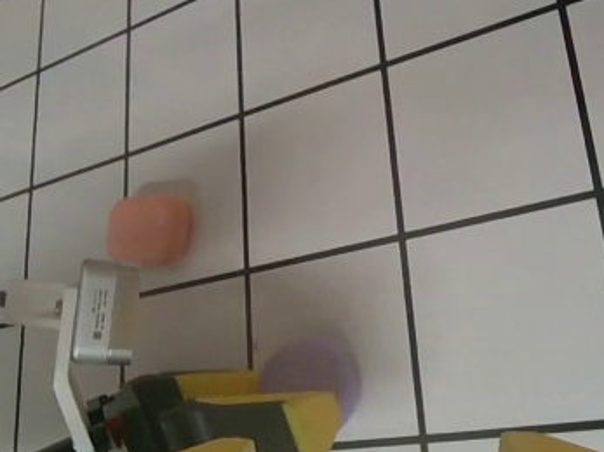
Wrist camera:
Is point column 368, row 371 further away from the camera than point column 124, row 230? No.
